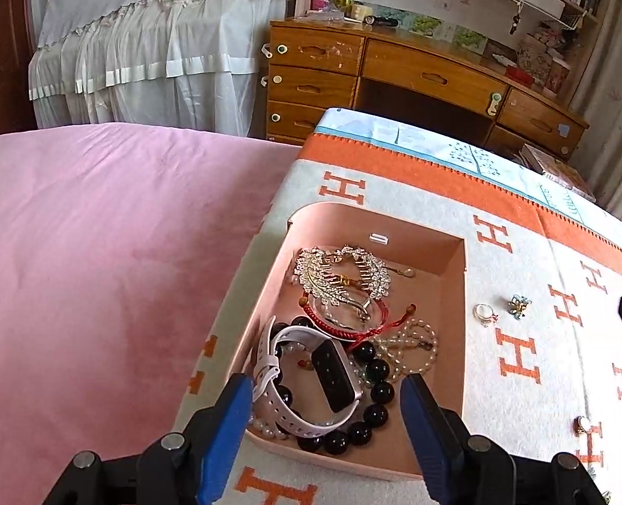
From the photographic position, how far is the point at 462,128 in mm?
1050

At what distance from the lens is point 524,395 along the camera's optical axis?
0.19m

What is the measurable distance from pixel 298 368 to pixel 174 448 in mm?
136

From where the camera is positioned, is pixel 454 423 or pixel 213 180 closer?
pixel 454 423

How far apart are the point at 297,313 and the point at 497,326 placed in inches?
6.67

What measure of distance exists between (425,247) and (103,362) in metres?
0.37

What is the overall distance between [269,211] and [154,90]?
1.18 meters

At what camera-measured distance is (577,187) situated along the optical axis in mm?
693

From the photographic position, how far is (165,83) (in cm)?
105.7

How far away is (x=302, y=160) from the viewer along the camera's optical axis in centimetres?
36.3

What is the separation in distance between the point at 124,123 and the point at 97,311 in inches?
23.32

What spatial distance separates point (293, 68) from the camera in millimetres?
1026

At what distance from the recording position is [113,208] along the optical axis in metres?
0.48

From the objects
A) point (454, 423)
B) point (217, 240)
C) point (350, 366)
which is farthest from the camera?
point (217, 240)

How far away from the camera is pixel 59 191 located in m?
0.52

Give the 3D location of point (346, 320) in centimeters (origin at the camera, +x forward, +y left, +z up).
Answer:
(21.4, -2.5, -4.6)

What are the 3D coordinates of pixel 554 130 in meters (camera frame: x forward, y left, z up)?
(0.827, -0.847, 0.477)

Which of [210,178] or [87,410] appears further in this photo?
[210,178]

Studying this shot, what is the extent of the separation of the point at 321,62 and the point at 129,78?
79.1 centimetres

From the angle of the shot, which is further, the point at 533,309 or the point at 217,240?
the point at 217,240

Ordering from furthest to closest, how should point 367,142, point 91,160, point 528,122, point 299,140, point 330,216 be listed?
point 299,140
point 528,122
point 91,160
point 367,142
point 330,216

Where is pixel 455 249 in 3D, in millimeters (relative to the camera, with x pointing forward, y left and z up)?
(235, -114, 5)

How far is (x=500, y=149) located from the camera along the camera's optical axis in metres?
0.97
